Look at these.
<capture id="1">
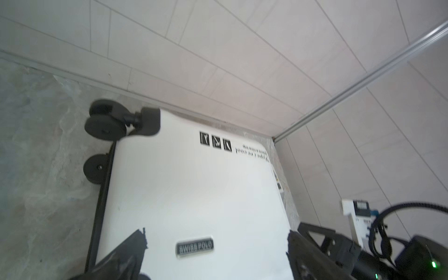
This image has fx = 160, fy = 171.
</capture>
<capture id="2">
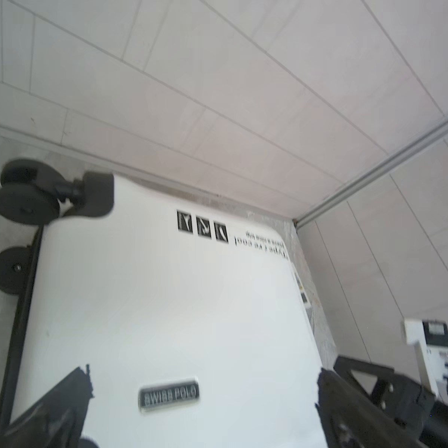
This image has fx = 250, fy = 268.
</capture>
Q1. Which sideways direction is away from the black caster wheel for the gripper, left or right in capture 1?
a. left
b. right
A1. b

